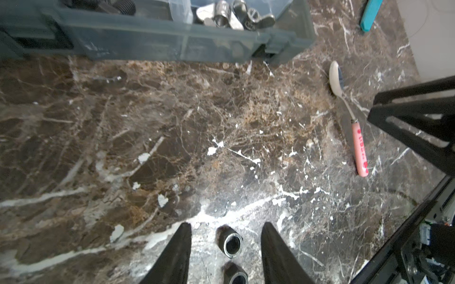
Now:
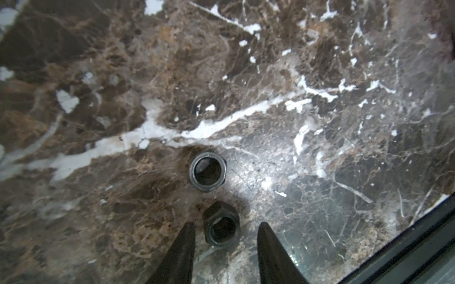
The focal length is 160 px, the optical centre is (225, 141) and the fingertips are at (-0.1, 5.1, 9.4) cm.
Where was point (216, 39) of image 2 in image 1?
[239, 166]
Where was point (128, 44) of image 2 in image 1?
[197, 170]
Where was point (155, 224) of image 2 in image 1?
[195, 281]
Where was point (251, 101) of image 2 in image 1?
[254, 199]
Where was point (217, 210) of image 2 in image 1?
[235, 271]
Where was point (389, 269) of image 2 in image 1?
out of view
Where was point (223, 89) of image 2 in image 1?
[240, 193]
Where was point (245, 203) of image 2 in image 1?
[248, 265]
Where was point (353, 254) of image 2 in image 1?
out of view
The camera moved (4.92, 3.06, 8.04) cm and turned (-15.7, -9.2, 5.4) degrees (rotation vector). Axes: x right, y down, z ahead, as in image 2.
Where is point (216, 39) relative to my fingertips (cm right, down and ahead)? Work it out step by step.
Match in image 1: (239, 166)
Lens distortion: small, but non-square pixels can throw off triangulation
Estimated depth ≈ 9.3 cm
Right of the camera ≈ -0.5 cm
Down from the camera ≈ -5.6 cm
Offset = (right, down, depth) - fingertips = (-0.5, -5.6, 9.3) - (-0.1, 5.1, 9.4) = (-0.4, -10.7, -0.1) cm
Would the fingertips close on that exact spot? no
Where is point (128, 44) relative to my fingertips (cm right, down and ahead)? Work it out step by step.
Match in image 1: (197, 170)
Lens distortion: small
With the camera's turn undone = (197, 170) rotated by (15.7, 9.2, -5.4) degrees = (224, 127)
Disparity in x = 224 - 128 = 96 px
Pixels from centre = 224 - 225 = -1 px
Depth = (focal length · move right - pixels from centre · move ahead) / disparity = (160 · 4.92 - (-1) · 8.04) / 96 = (787.2 - (-8.04)) / 96 = 795.24 / 96 = 8.3 cm
Right of the camera ≈ -5.1 cm
Down from the camera ≈ -4.7 cm
Offset = (right, down, depth) - fingertips = (-5.1, -4.7, 8.3) - (-0.1, 5.1, 9.4) = (-5.0, -9.8, -1.1) cm
Would the fingertips close on that exact spot? no
